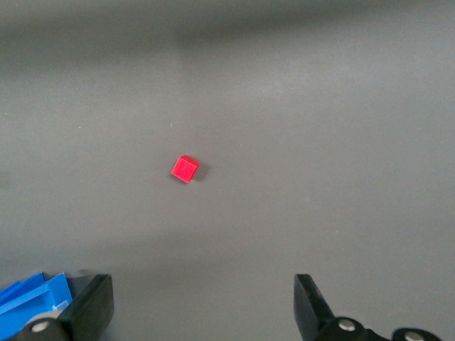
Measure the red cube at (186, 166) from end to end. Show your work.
Real span: about 4.0 cm
Edges: (179, 178), (191, 159)
Apparent span = sqrt((191 - 179)^2 + (178 - 159)^2) = 22 px
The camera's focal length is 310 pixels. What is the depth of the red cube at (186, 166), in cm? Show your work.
Distance from the camera = focal length * real span / apparent span = 310 * 4.0 / 22 = 56.4 cm
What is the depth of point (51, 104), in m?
0.58
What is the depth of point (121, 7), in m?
0.55
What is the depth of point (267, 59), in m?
0.56
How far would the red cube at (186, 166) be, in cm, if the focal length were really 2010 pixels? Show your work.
Distance from the camera = focal length * real span / apparent span = 2010 * 4.0 / 22 = 365.5 cm
